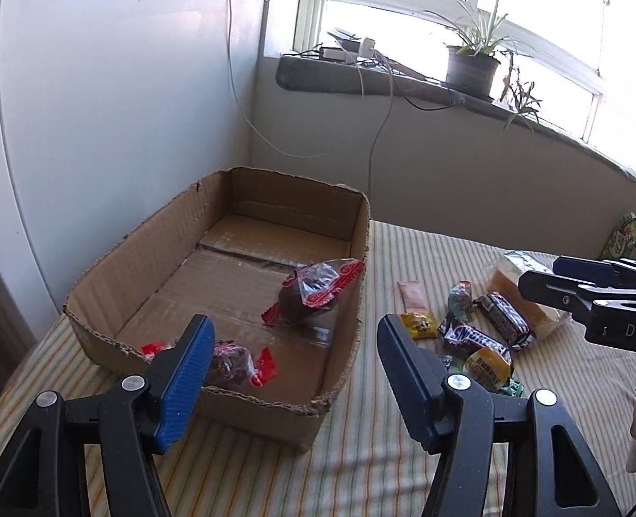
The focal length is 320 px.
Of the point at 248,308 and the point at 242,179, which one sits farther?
the point at 242,179

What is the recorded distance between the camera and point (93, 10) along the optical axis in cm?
14.9

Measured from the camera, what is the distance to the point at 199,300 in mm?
250

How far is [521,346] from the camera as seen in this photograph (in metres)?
0.25

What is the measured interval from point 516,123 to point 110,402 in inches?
33.32

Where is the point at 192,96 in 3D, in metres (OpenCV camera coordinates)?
(-0.177, -0.230, 0.384)

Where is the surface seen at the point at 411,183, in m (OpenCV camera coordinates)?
(0.225, -0.176, 0.721)

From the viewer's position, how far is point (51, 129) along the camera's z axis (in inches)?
6.43

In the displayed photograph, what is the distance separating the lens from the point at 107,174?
255 mm

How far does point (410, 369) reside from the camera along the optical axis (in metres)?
0.08

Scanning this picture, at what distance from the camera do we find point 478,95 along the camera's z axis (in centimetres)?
62.0

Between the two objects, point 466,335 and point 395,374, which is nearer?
point 395,374

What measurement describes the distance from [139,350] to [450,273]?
0.32m

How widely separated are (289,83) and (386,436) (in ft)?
2.25

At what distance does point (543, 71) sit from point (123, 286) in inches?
72.30

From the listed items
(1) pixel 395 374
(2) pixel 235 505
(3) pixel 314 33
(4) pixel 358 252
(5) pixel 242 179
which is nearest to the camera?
(1) pixel 395 374

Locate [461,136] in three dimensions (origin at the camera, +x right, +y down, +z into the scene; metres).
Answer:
(0.340, -0.275, 0.645)

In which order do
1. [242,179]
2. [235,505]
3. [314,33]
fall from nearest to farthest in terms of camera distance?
[235,505] → [242,179] → [314,33]

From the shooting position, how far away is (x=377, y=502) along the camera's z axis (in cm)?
14.2

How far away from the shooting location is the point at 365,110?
64.5 centimetres

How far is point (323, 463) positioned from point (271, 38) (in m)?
0.80

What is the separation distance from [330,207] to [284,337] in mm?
165
